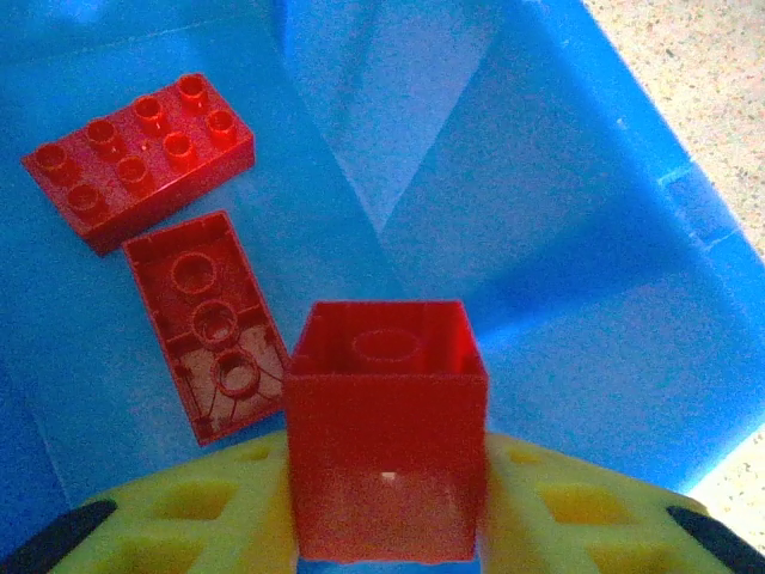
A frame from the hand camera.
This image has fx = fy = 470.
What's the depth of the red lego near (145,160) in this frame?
Roughly 145 millimeters.
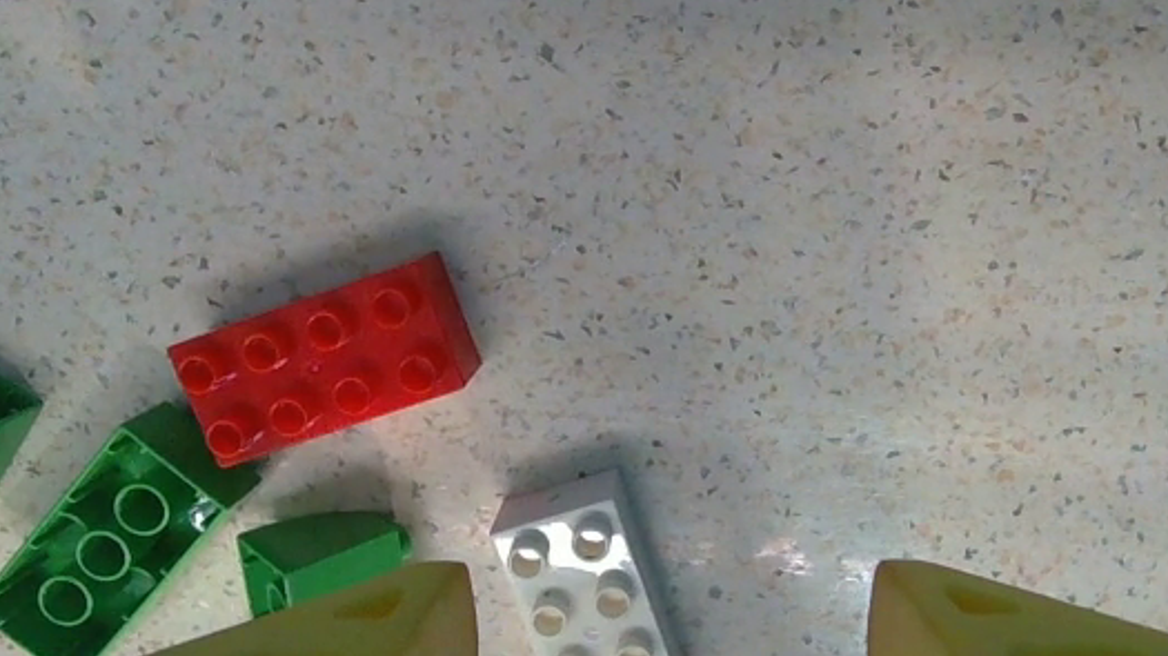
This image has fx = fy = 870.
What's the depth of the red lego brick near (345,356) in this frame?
Roughly 199 millimeters.
